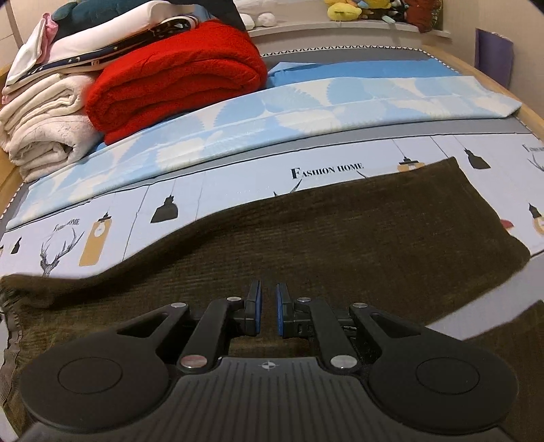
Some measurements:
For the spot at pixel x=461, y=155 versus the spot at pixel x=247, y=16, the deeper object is the spot at pixel x=247, y=16.
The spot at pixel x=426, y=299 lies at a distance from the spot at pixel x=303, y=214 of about 0.201 m.
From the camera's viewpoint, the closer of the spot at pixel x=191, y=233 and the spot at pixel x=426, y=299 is the spot at pixel x=426, y=299.
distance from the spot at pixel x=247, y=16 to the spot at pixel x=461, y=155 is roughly 1.065 m
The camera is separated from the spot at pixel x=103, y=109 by 0.604 m.
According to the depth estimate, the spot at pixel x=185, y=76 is 0.586 m from the camera.
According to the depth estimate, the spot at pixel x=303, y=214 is 0.356 m from the camera.
